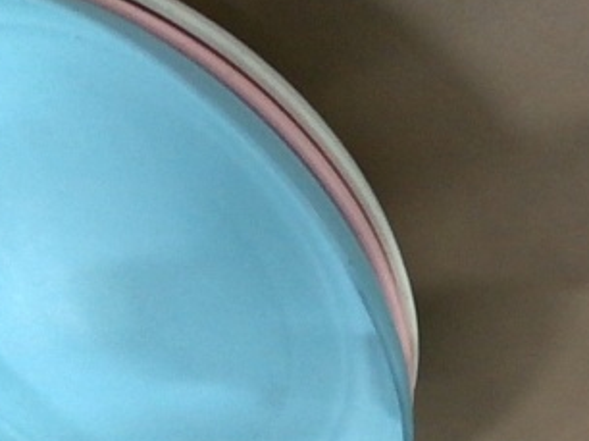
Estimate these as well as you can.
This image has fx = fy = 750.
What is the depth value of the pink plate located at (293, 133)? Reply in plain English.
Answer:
Estimated at 15.3 centimeters.
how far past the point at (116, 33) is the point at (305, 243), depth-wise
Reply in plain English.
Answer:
Roughly 4.7 centimeters farther from the camera.
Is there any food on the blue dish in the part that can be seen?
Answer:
No, none is visible.
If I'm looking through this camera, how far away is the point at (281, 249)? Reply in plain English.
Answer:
About 19.9 centimeters.
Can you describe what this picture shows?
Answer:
A close view of part of a stack of round plates or similar dishes, with a light blue one on top and pink and off-white rims beneath it, on a brown surface.
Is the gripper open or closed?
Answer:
The gripper isn't visible in this photo, so I can't tell.
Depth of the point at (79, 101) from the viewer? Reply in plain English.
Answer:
That's 19.8 centimeters.
